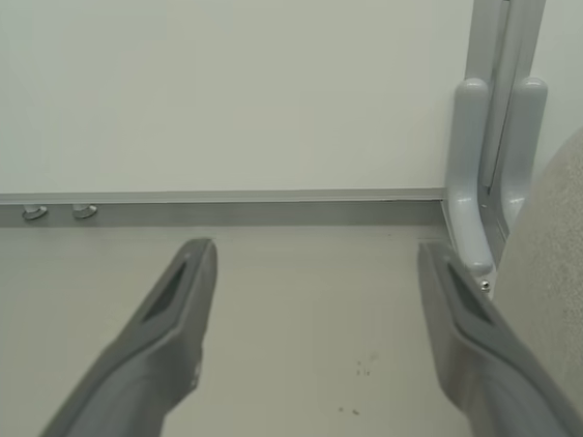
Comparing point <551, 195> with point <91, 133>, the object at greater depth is point <91, 133>.
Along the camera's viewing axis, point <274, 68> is 61.5 centimeters out.
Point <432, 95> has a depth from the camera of 61.6 centimeters.
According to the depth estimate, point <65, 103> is 66.9 centimeters from the camera.
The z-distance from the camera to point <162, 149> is 69.9 centimeters.
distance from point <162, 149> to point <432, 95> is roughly 36.4 centimeters
